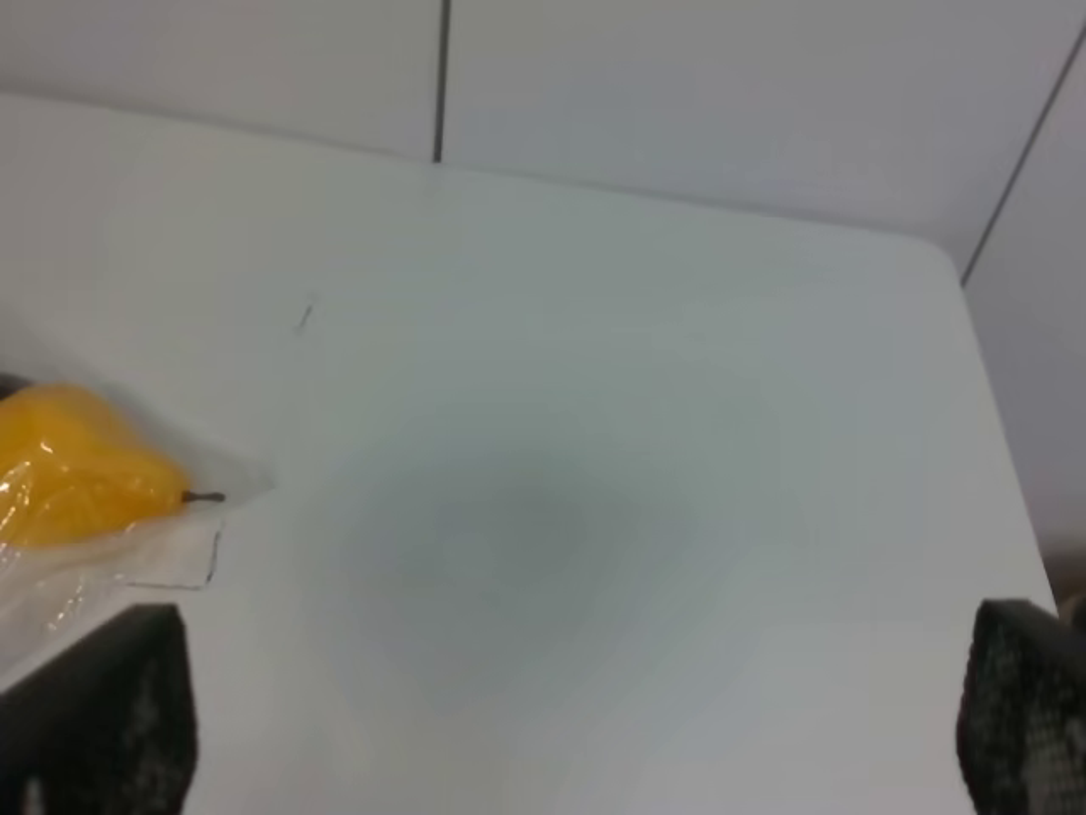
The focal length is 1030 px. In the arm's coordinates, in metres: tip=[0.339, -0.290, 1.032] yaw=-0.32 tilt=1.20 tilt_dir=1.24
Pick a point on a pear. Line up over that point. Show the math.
Pear: pixel (77, 484)
Spot straight below the gripper: below the picture
Error right in the picture ≈ -0.195 m
Error up in the picture ≈ 0.257 m
Picture right, in the arm's axes = (cos(yaw), sin(yaw)) = (cos(-0.32), sin(-0.32)) = (0.949, -0.315)
Picture up, in the arm's axes = (-sin(yaw), cos(yaw)) = (0.315, 0.949)
Move = error right × picture right + error up × picture up = -0.195 × (0.949, -0.315) + 0.257 × (0.315, 0.949) = (-0.104, 0.305) m
Target = tip + move = (0.339, -0.290) + (-0.104, 0.305) = (0.235, 0.015) m
Distance to move = √((-0.104)² + 0.305²) = 0.322 m
Lined up to begin with (within 0.02 m)? 0.322 ≥ 0.02, so no
